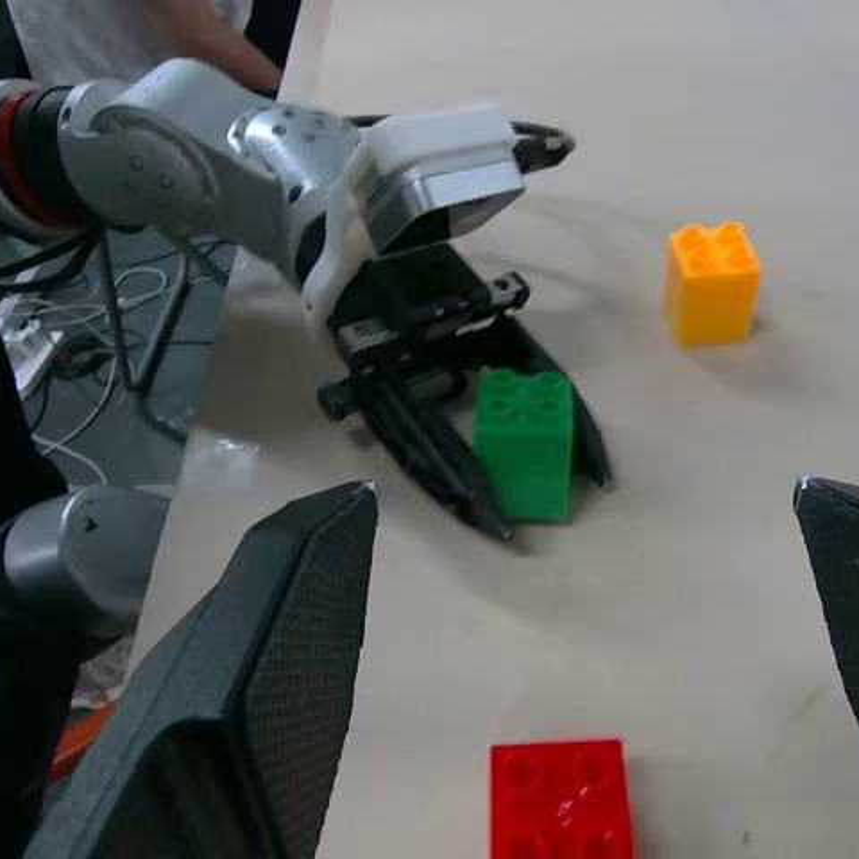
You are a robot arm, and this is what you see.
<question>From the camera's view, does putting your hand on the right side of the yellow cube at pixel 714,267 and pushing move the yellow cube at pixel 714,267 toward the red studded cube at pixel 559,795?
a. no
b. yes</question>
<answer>b. yes</answer>
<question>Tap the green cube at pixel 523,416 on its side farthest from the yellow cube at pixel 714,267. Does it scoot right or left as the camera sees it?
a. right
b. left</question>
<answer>a. right</answer>
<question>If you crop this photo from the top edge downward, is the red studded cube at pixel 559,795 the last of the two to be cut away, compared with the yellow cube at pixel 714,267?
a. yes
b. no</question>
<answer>a. yes</answer>
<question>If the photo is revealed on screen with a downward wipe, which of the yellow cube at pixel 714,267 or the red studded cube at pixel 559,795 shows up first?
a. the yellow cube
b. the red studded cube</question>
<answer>a. the yellow cube</answer>
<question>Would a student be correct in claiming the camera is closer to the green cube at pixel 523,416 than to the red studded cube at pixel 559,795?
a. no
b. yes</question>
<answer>a. no</answer>
